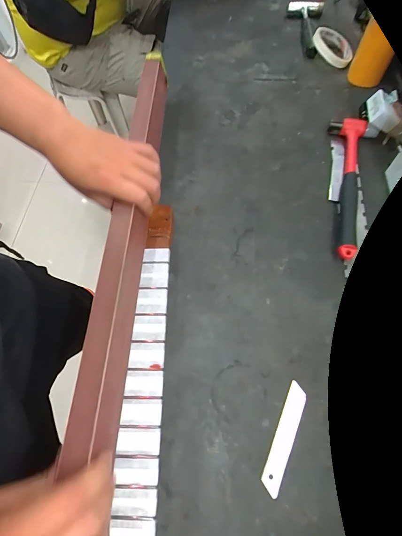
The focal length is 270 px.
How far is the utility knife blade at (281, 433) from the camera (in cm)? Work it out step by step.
Edges: (299, 386), (268, 492)
Physical size parallel to the image plane ~ 11.6 cm
Apparent size = sqrt((299 - 268)**2 + (492 - 386)**2) = 110 px
Distance from the camera = focal length * physical size / apparent size = 270 * 11.6 / 110 = 28.5 cm
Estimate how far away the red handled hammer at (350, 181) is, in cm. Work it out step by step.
Edges: (350, 118), (338, 257)
Physical size parallel to the image plane ~ 20.4 cm
Apparent size = sqrt((350 - 338)**2 + (257 - 118)**2) = 140 px
Distance from the camera = focal length * physical size / apparent size = 270 * 20.4 / 140 = 39.3 cm
